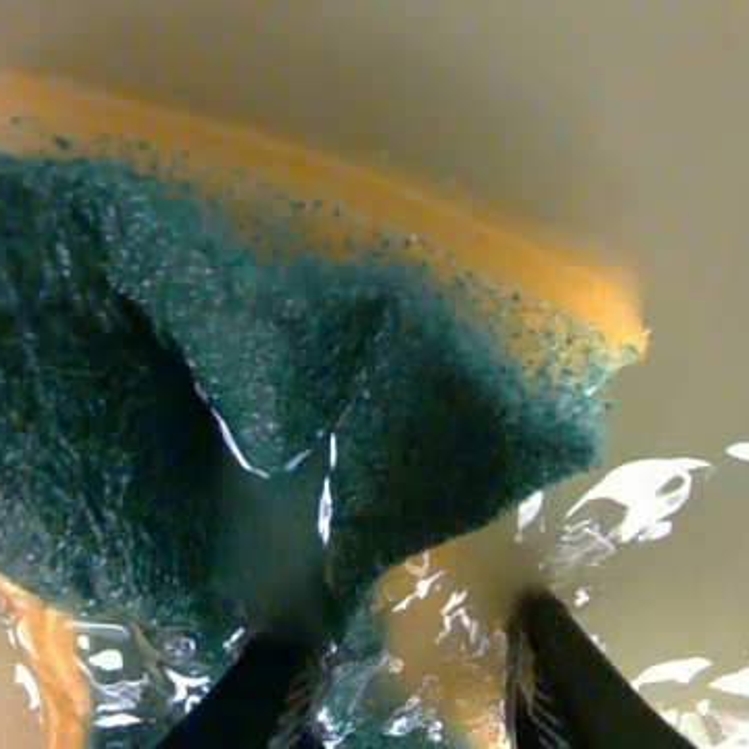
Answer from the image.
### Lateral offset direction of the green-and-yellow sponge @ (175, 396) relative to the TCP: left or right? Reply in plain English.
To grasp the green-and-yellow sponge @ (175, 396), the jaws have to slide left.

### Say the depth of the green-and-yellow sponge @ (175, 396). [millimeters] Reply in plain English.
The green-and-yellow sponge @ (175, 396) lies at roughly 84 mm from the camera.

### vertical gripper-frame offset to the green-and-yellow sponge @ (175, 396)? [millimeters] Reply in plain English.
From the hand camera's perspective, the green-and-yellow sponge @ (175, 396) is offset from the gripper centerline by 33 mm up.

